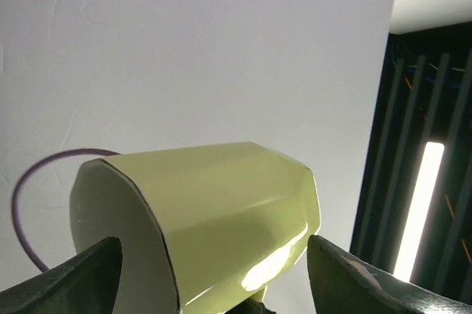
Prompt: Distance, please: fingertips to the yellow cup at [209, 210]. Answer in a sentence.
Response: The Euclidean distance from the gripper fingertips to the yellow cup at [209, 210] is 20 mm.

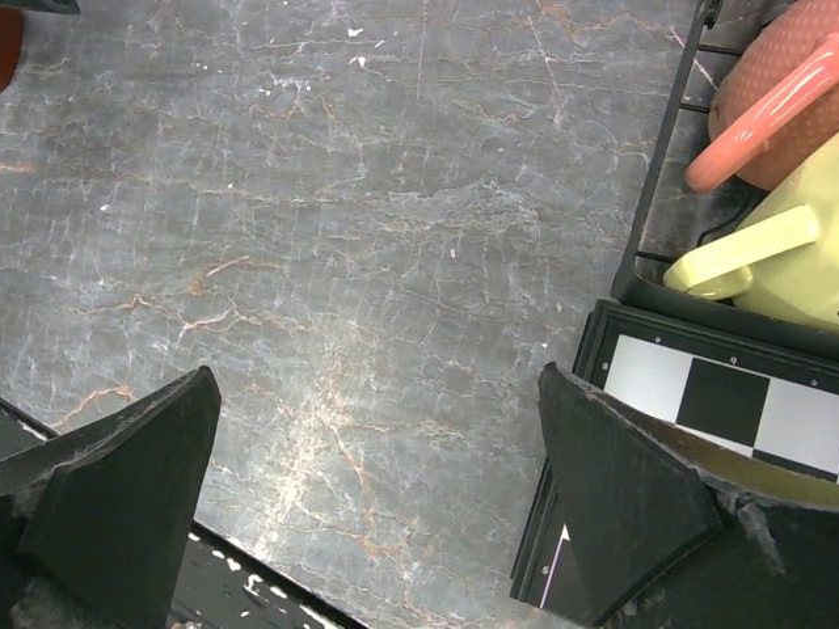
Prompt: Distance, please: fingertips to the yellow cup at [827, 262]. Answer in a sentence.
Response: The Euclidean distance from the gripper fingertips to the yellow cup at [827, 262] is 187 mm.

